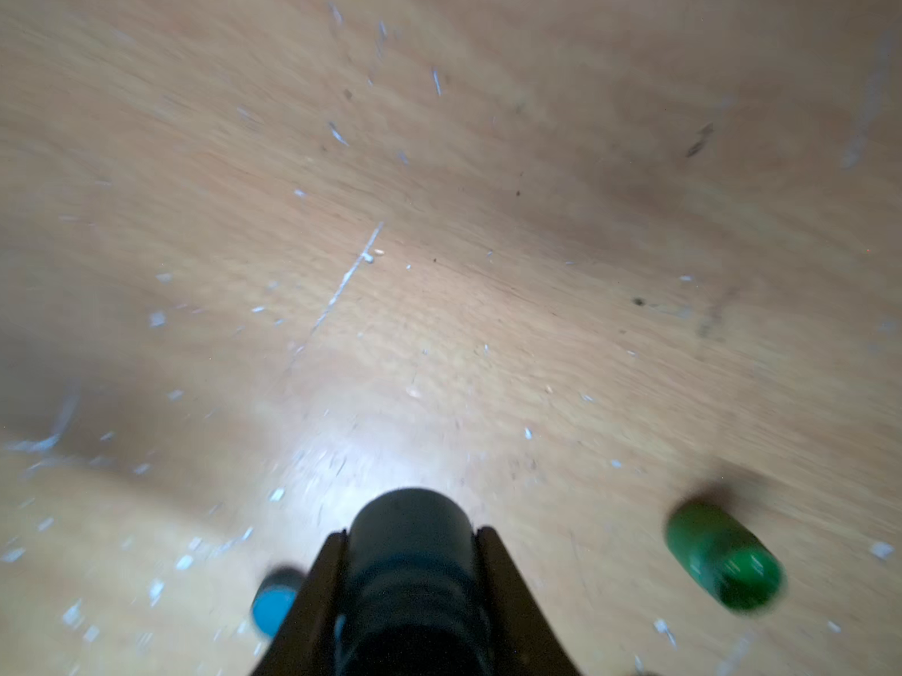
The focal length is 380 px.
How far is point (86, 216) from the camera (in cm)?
19.3
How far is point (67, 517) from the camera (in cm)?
21.9
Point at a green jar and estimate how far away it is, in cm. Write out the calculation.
Position in the image: (718, 551)
Endpoints: (697, 582), (749, 531)
Size in pixels = sqrt((749 - 697)^2 + (582 - 531)^2) = 73 px
True size ≈ 3.1 cm
Distance = focal length * true size / size in pixels = 380 * 3.1 / 73 = 16.1 cm
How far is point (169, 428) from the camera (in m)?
0.207
